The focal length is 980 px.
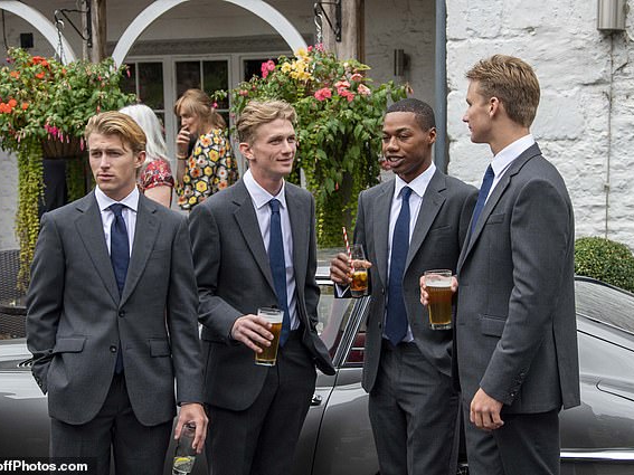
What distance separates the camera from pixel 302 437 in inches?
158

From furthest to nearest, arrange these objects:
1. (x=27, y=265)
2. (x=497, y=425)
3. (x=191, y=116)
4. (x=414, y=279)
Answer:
(x=27, y=265)
(x=191, y=116)
(x=414, y=279)
(x=497, y=425)

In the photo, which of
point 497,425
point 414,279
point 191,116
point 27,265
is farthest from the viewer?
point 27,265

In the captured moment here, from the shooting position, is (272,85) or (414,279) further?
(272,85)

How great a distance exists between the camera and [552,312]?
3.02 meters

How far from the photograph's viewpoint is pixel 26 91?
24.1 feet

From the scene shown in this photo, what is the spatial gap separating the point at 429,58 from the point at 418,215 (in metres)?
5.20

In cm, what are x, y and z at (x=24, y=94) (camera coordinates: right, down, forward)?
(-220, -107, 733)

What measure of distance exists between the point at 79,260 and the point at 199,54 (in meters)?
6.36

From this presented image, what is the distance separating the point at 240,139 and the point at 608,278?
11.4ft

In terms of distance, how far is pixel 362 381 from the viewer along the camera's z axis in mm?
3810

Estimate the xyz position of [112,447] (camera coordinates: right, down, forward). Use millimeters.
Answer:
(-710, 729, 3388)

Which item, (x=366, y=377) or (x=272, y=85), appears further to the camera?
(x=272, y=85)

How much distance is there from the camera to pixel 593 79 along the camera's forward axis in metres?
6.82

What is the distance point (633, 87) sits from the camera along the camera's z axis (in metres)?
6.76

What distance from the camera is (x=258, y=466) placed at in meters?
3.75

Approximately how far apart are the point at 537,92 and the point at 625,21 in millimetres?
3926

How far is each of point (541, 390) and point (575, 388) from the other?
4.6 inches

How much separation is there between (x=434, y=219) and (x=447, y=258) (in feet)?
0.51

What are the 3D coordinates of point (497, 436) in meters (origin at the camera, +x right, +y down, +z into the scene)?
(0.58, 0.64, 3.15)

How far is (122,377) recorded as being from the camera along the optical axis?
129 inches

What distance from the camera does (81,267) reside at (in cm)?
325

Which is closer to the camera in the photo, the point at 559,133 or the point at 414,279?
the point at 414,279
